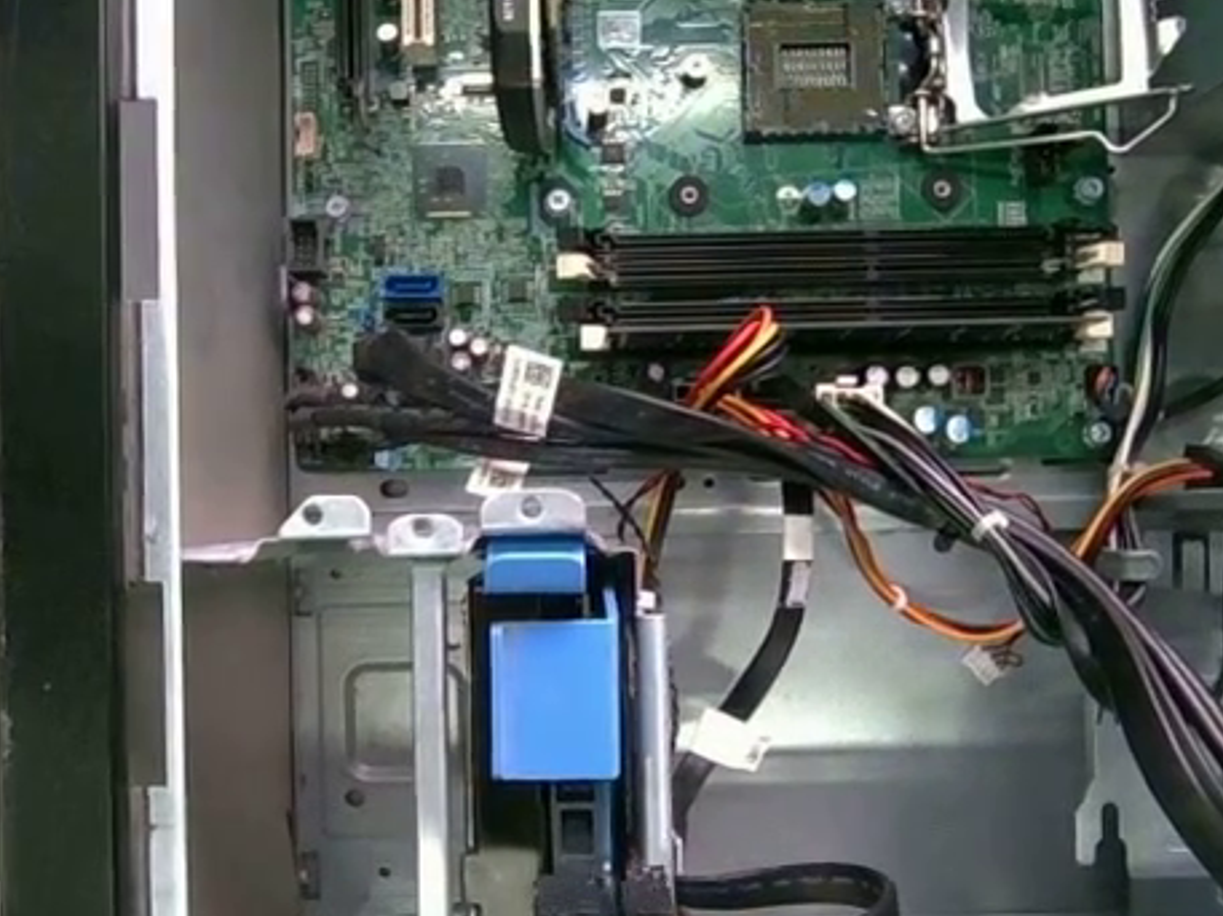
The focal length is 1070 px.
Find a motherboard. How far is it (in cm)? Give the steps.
Pixel: (603, 87)
Edge pixels: (290, 158), (1106, 158)
Apparent size = 1106 - 290 = 816 px
Physical size ~ 24.1 cm
Depth = focal length * physical size / apparent size = 1070 * 24.1 / 816 = 31.6 cm
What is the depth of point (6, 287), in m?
0.161
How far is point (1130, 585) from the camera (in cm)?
28.3
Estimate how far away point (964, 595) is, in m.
0.325
